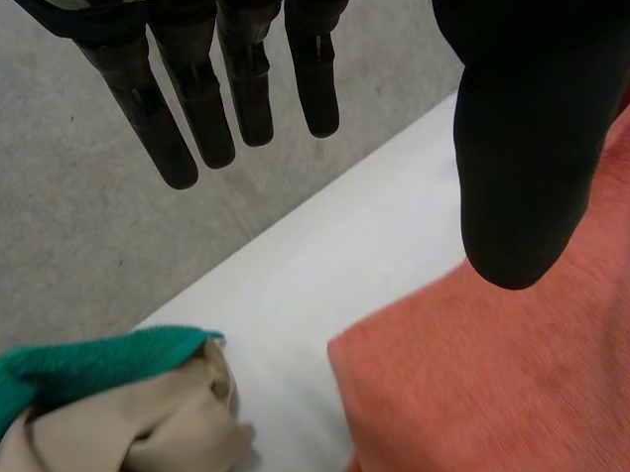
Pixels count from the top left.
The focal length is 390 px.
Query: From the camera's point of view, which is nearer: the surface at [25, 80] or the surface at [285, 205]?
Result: The surface at [25, 80] is the nearer one.
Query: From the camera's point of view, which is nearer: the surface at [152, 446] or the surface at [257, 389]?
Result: The surface at [152, 446] is the nearer one.
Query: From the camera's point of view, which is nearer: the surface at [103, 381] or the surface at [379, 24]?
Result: The surface at [103, 381] is the nearer one.
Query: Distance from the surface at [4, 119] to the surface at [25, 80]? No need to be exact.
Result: Roughly 58 millimetres.
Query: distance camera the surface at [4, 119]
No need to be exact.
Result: Looks like 509 millimetres.
